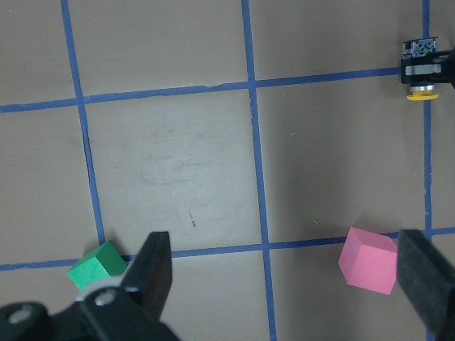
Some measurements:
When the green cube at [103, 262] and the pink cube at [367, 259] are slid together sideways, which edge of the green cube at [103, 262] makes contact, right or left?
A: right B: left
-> A
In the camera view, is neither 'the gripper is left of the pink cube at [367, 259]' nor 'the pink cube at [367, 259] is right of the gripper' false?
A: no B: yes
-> B
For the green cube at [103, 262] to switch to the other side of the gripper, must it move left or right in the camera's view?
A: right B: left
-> A
